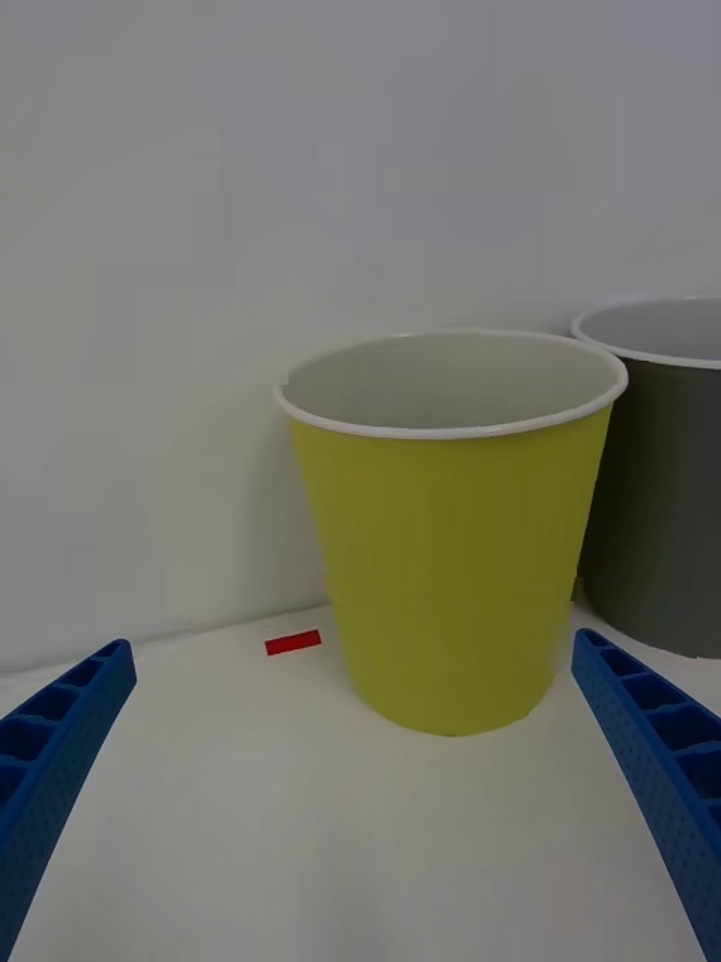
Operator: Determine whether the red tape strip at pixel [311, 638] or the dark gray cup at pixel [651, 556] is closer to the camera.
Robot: The dark gray cup.
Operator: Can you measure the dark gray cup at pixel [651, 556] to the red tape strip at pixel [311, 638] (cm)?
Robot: 27.1 centimeters.
